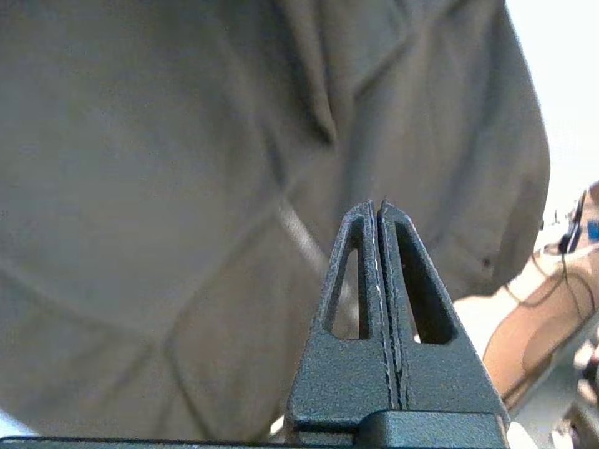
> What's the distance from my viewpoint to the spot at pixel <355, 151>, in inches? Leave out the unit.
12.7
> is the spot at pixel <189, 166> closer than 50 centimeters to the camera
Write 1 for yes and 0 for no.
1
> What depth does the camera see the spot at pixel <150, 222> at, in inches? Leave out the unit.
9.9
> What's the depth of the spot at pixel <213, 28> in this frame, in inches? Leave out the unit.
10.2
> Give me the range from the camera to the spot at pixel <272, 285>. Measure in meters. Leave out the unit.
0.287
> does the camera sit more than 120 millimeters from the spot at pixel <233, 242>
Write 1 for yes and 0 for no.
1
